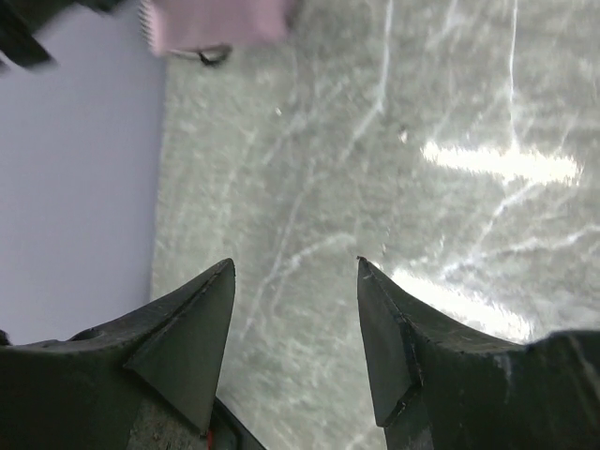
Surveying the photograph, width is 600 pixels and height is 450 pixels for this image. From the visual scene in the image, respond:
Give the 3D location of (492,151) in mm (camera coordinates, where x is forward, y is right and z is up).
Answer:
(276, 139, 54)

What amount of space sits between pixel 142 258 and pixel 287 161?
47.2 centimetres

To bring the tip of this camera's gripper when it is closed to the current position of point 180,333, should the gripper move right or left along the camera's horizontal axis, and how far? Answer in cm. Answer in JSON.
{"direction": "left", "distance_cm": 2.5}

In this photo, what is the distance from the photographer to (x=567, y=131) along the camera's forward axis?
0.242 meters

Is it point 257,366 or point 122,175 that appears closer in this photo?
point 257,366

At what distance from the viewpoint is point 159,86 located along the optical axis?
69.1 centimetres

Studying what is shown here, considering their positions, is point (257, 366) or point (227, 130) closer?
point (257, 366)

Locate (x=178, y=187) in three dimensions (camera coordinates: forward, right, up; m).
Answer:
(0.633, -0.222, 0.062)

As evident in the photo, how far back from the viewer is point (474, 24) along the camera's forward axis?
0.924 ft

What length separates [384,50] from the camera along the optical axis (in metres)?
0.338

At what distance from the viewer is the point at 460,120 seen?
0.957 ft

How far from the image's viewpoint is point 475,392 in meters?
0.050

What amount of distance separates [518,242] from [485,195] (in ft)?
0.138

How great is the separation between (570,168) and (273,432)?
17.30 inches

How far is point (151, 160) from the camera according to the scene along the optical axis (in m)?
0.715

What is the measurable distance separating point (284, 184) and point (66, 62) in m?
0.444

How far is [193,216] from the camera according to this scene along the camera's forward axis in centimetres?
59.7

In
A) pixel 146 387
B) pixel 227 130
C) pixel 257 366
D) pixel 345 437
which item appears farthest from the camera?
pixel 227 130

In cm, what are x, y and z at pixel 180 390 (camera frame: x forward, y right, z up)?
(8.8, -3.1, -4.0)

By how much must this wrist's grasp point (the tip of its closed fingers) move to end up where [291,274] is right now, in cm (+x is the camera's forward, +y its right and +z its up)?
(28.7, -1.4, -4.2)

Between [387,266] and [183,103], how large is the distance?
0.459m

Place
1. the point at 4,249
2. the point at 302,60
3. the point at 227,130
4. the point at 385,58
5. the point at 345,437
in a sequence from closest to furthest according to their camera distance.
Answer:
the point at 385,58 < the point at 345,437 < the point at 302,60 < the point at 227,130 < the point at 4,249

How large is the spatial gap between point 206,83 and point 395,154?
1.174 feet

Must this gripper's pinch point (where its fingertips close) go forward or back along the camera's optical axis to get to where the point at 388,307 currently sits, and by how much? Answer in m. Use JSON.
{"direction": "back", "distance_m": 0.054}

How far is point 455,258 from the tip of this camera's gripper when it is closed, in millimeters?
194

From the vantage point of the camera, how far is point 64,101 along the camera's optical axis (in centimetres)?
59.8

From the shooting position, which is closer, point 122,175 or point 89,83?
point 89,83
